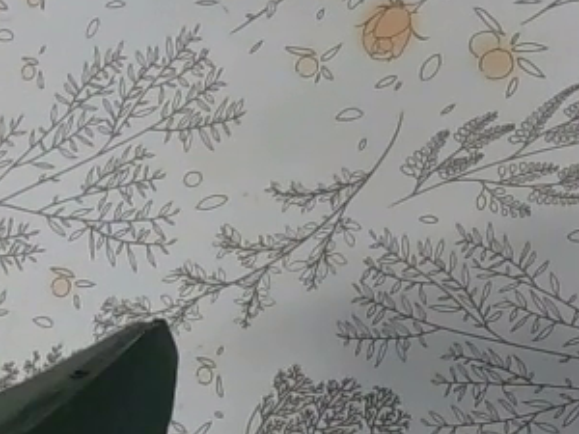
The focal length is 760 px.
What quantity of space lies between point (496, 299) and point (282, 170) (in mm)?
83

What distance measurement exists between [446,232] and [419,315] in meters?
0.027

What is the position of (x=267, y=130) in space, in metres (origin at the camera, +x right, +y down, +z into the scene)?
(-0.007, -0.029, 0.258)

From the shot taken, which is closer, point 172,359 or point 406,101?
point 172,359

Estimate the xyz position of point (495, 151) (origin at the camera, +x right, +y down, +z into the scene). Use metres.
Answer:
(0.064, -0.020, 0.229)

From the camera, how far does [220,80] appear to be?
26.8 centimetres

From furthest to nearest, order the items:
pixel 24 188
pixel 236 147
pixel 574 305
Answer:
1. pixel 24 188
2. pixel 236 147
3. pixel 574 305

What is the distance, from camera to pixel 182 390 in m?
0.254

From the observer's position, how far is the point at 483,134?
231 mm

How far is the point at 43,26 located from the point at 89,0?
0.021 meters

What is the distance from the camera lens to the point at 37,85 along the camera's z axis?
0.967ft

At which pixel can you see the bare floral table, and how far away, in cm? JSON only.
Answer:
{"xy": [392, 164], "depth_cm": 24.0}

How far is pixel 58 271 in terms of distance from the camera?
0.914 feet

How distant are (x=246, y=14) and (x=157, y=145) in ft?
0.181

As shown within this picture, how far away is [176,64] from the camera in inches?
10.82

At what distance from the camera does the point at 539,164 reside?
0.224 m

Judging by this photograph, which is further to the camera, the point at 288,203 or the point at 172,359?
the point at 288,203

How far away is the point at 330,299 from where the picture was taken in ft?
0.790
